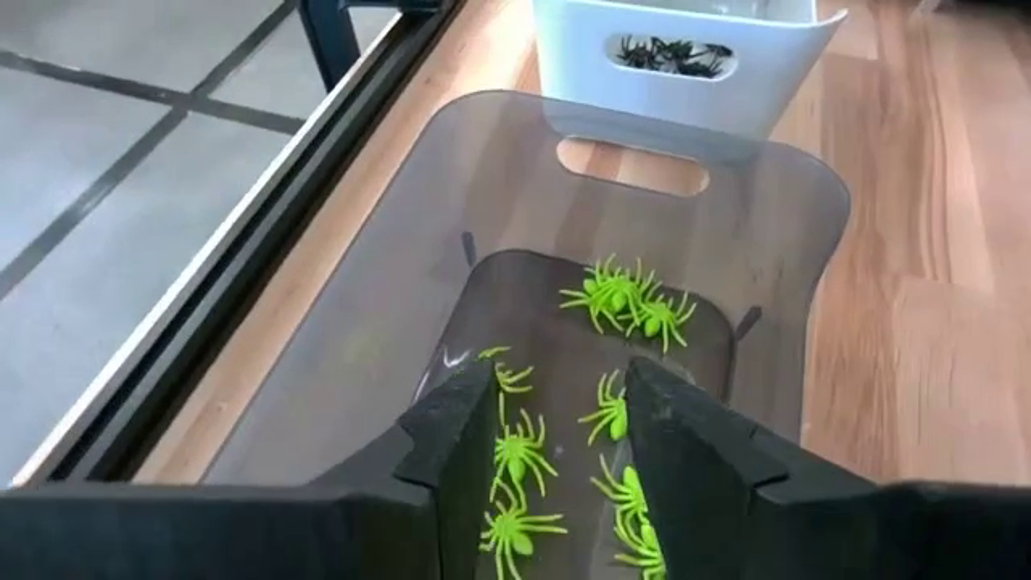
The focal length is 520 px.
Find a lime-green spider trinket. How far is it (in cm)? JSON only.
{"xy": [624, 492], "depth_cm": 18.6}
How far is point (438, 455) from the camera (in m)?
0.065
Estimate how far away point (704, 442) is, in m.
0.071
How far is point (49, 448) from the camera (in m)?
0.193
